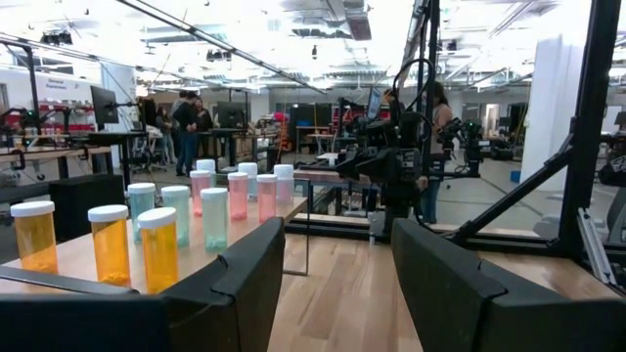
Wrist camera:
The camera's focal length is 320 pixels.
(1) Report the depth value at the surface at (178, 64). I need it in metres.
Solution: About 5.231 m
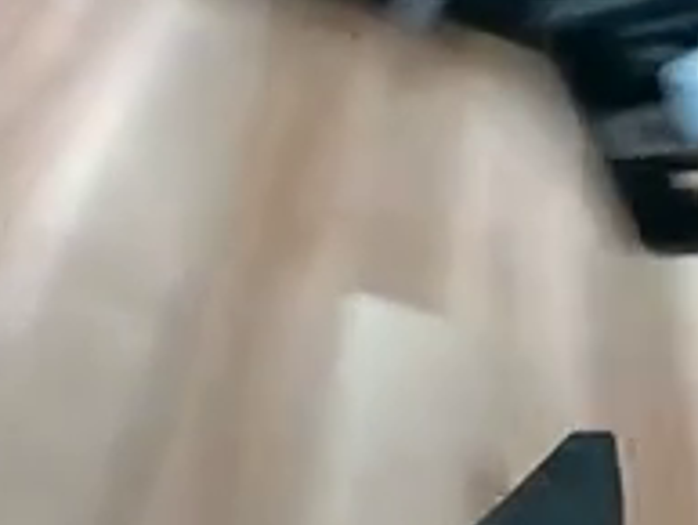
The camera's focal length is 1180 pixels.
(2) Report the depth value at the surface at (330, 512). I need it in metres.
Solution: About 0.327 m
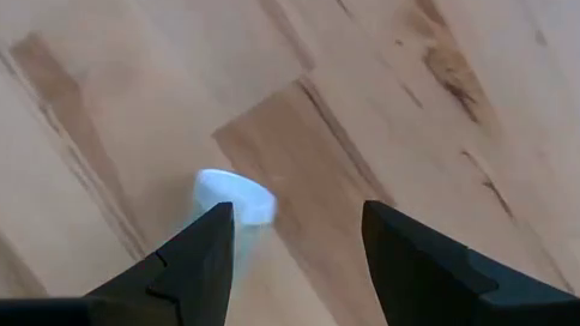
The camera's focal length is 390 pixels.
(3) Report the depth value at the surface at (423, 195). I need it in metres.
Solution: About 0.146 m
